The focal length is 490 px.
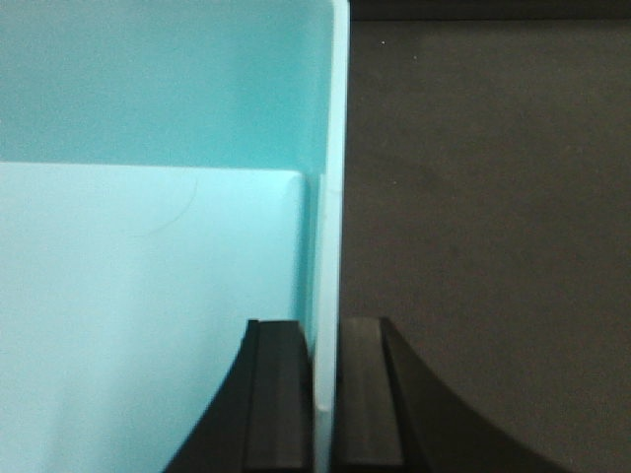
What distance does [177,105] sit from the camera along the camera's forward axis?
216mm

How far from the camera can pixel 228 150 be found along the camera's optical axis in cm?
24.1

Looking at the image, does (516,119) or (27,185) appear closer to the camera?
(27,185)

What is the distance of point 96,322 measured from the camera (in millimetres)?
211

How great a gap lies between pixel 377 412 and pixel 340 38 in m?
0.11

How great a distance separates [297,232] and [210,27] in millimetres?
109

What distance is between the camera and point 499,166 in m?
0.61

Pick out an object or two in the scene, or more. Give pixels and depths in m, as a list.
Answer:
- blue bin [149,296]: 0.218 m

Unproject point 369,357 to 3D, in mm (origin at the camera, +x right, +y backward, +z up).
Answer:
(11, -100, -28)

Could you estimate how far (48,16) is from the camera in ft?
0.58

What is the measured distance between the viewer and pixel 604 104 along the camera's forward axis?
68.9 centimetres

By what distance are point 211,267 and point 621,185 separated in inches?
21.98

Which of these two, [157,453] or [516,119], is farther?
[516,119]

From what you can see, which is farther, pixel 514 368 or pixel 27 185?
pixel 514 368

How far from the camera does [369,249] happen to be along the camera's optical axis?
1.621ft

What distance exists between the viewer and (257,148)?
9.48 inches

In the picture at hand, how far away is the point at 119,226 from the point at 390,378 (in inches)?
6.76

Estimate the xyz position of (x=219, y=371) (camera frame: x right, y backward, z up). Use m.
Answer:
(-0.043, -0.221, -0.067)
